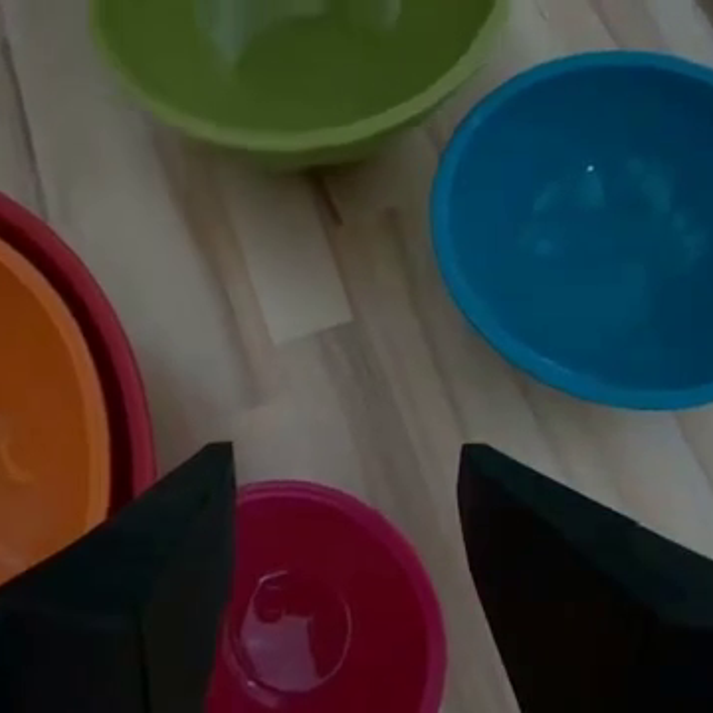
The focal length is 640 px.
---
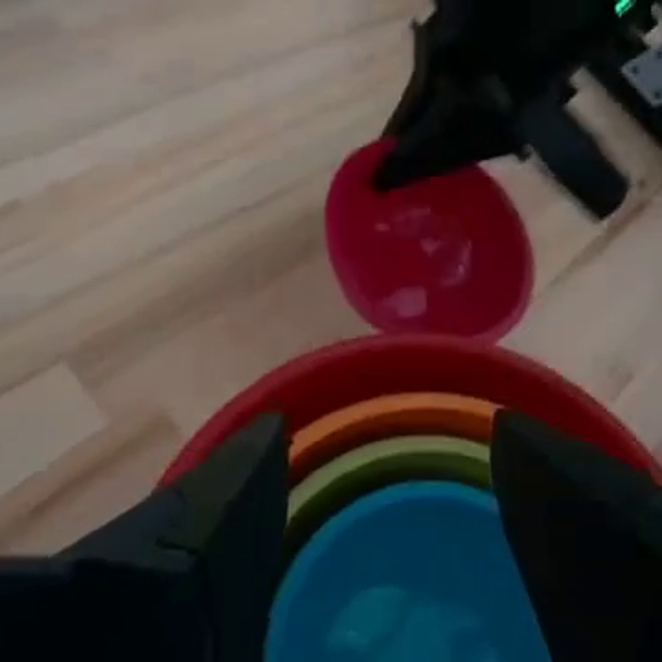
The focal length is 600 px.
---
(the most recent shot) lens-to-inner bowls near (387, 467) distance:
25.9 centimetres
